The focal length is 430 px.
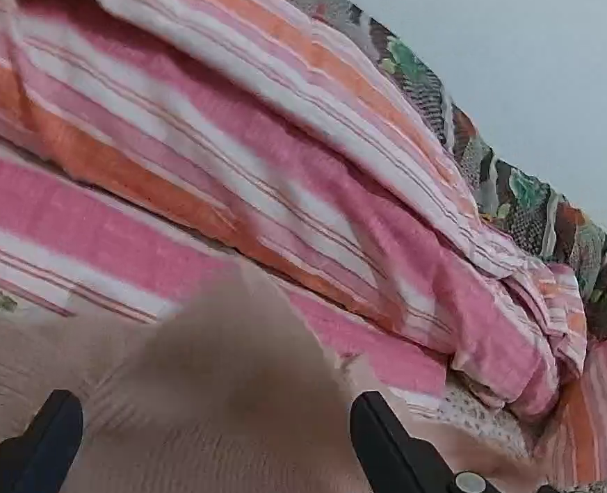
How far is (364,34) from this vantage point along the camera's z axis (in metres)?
0.43

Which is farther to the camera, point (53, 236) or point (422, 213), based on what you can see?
point (422, 213)

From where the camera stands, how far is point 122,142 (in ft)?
0.82

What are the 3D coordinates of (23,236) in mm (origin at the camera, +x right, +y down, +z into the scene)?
(-160, -9, 210)

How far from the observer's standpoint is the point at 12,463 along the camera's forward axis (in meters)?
0.06

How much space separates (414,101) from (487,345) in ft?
0.92

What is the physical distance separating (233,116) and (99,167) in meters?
0.10

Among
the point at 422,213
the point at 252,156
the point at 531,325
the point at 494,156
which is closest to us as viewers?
the point at 252,156

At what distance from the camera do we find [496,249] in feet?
1.49

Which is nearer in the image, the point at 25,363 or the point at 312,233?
the point at 25,363

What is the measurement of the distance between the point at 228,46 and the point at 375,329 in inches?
11.35

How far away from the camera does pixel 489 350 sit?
451mm

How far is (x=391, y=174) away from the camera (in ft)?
1.08

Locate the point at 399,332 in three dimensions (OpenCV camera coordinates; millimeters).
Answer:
(99, 84, 420)

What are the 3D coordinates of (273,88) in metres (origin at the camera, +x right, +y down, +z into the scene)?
(-0.017, -0.105, 0.272)

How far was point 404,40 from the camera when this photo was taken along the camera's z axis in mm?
514

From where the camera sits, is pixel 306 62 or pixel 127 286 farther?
pixel 306 62

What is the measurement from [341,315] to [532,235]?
40.2 cm

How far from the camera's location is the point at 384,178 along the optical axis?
329 mm

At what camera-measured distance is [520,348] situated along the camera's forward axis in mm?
483

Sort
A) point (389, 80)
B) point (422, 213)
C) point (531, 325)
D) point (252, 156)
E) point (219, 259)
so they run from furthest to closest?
point (531, 325)
point (389, 80)
point (422, 213)
point (219, 259)
point (252, 156)

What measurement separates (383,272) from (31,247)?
273mm

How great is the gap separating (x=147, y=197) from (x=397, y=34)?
409 millimetres
